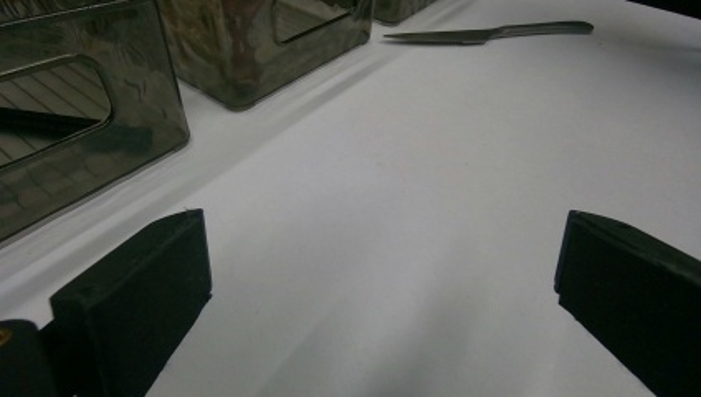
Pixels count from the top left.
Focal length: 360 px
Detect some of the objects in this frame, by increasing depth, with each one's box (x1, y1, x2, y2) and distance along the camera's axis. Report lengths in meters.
clear plastic bin: [159, 0, 374, 109], 0.197 m
clear plastic bin: [0, 0, 188, 240], 0.213 m
silver metal knife: [385, 22, 594, 45], 0.320 m

